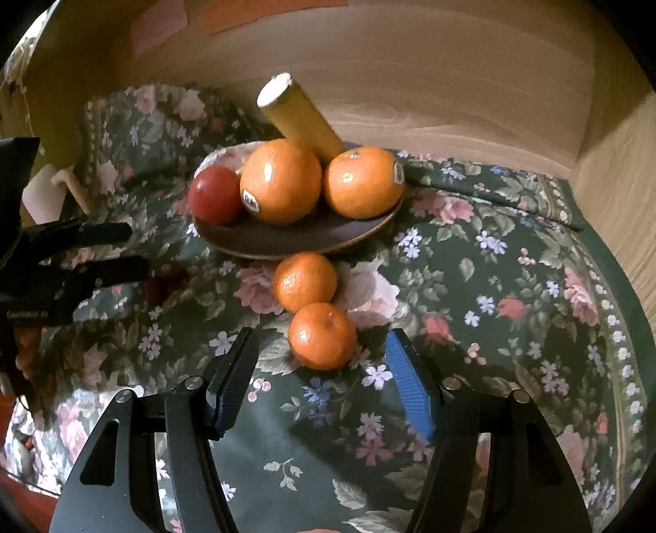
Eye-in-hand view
What's the extra depth of the surface at 249,102 beyond the surface at 243,298 (millimetres)?
134 mm

What's the extra depth of the brown plate located at 286,242 beyond the surface at 252,474 (millimetres)?
94 mm

What's the extra depth of the surface at 149,228 beyond the red apple located at 215,194 (millimetres)?
62 mm

What's the extra depth of the surface at 451,140 beyond the surface at 478,311 (millimetres)?
115 mm

Range to the surface at 311,387 (millimetres)?
119 mm

need distance the surface at 311,387 to the red apple located at 215,194
(Unit: millimetres)
151 mm

